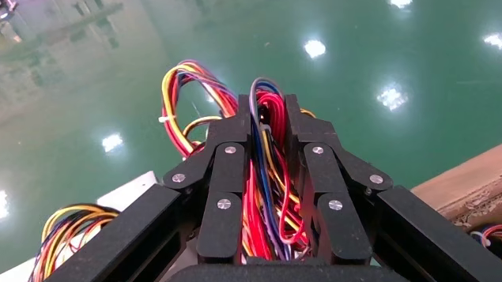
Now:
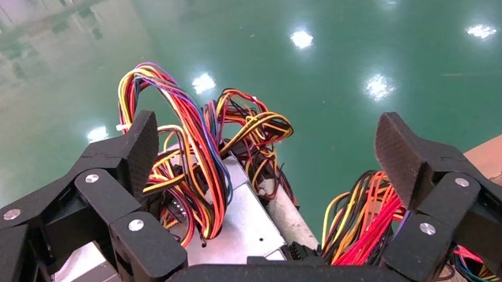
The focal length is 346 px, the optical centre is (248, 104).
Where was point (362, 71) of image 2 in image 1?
[376, 79]
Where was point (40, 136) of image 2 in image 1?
[58, 141]
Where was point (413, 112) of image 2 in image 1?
[428, 120]
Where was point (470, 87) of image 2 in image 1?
[487, 95]
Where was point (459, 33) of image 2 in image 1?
[475, 42]
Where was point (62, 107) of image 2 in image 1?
[79, 114]
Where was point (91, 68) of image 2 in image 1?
[107, 75]
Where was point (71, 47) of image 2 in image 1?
[88, 55]
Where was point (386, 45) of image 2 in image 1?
[400, 53]
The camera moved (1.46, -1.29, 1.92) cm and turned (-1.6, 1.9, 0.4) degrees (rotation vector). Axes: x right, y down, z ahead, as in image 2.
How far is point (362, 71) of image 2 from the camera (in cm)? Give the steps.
In image 1: (376, 79)
Lens distortion: small
Corrected for the turn = (376, 79) rotated by (1.6, -1.9, -0.4) degrees = (363, 69)
Disparity in y = 69 - 71 = -2 px, too small to triangulate
Estimated depth ≈ 188.3 cm
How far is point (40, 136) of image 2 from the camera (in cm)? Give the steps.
In image 1: (58, 141)
Lens distortion: small
Corrected for the turn = (58, 141) rotated by (1.6, -1.9, -0.4) degrees = (44, 133)
Disparity in x = 44 - 40 = 4 px, too small to triangulate
Estimated depth ≈ 230.1 cm
